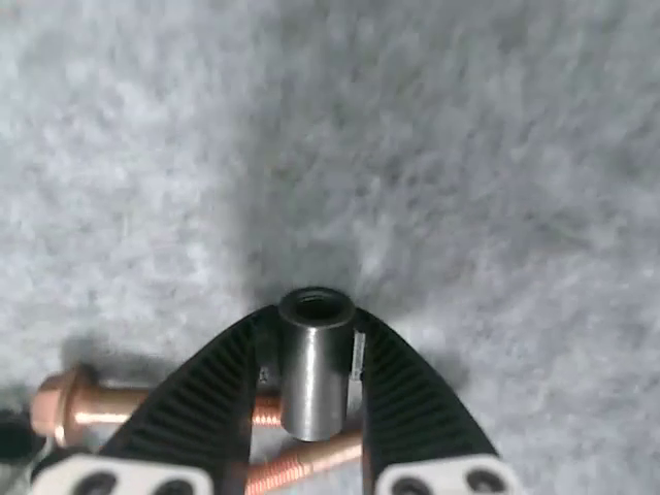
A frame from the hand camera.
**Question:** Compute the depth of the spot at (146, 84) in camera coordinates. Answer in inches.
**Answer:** 3.7 inches.

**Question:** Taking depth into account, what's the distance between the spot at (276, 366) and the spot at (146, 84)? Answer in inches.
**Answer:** 2.7 inches or so.

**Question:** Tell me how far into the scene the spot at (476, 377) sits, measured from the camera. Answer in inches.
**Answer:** Looks like 5.2 inches.

